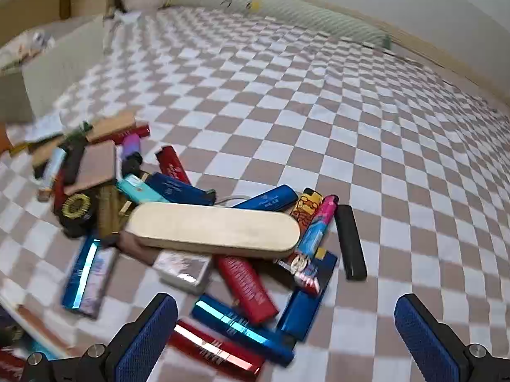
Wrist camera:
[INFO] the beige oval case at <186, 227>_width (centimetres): 4
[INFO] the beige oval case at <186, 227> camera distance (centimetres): 18
